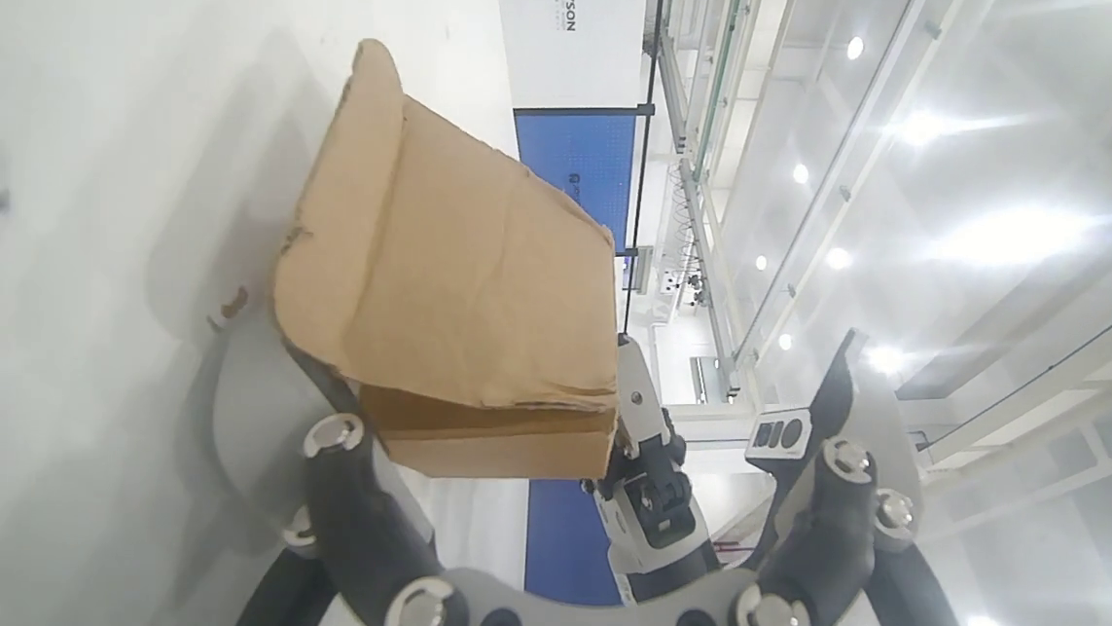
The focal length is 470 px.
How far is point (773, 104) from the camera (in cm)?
576.8
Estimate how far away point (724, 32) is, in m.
5.55
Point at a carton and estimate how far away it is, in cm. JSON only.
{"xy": [457, 264], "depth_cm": 11.0}
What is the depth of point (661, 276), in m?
7.14
